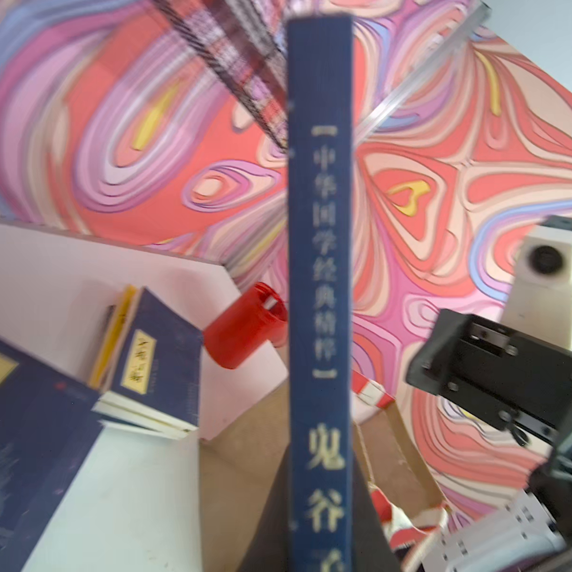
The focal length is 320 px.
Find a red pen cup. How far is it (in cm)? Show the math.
Location: (252, 320)
Edges: (229, 306), (260, 345)
Size in pixels = √((260 - 229)² + (345 - 306)²) = 50 px
Actual size ≈ 9.7 cm
Distance from the camera = focal length × actual size / size in pixels = 320 × 9.7 / 50 = 62.1 cm
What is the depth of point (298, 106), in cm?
5.0
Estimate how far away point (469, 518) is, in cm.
75.8
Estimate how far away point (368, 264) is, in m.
0.876
